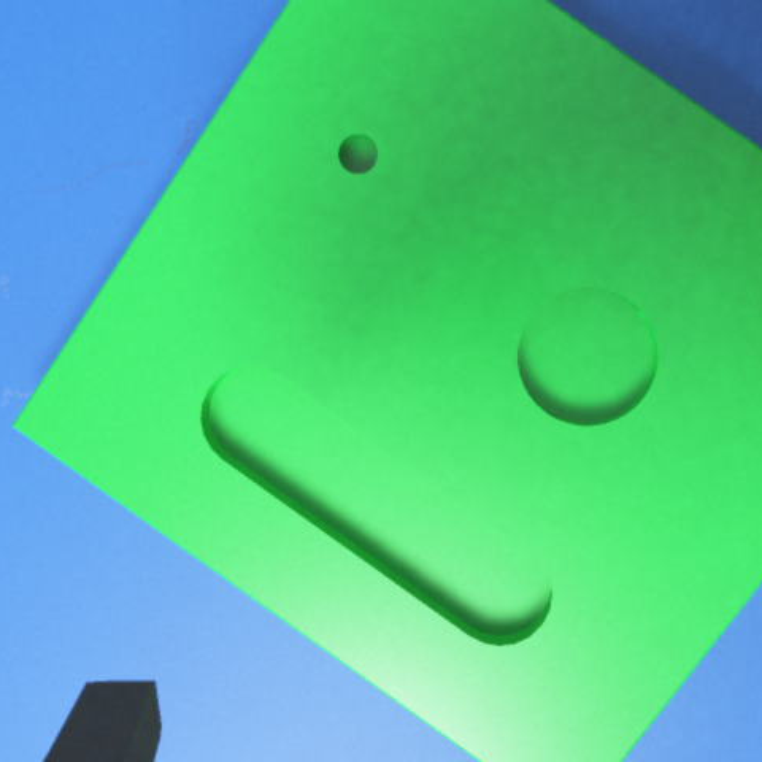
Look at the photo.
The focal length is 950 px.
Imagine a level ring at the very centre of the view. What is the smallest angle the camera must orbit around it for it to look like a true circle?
8°

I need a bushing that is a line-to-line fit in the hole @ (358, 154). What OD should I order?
0.6 cm

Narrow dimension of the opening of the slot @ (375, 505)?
1.6 cm

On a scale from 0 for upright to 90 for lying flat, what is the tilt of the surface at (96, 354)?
90°

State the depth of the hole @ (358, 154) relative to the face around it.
0.5 cm

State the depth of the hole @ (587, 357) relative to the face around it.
0.4 cm

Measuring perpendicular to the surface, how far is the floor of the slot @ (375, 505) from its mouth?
0.4 cm

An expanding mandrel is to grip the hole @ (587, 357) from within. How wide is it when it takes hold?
2.0 cm

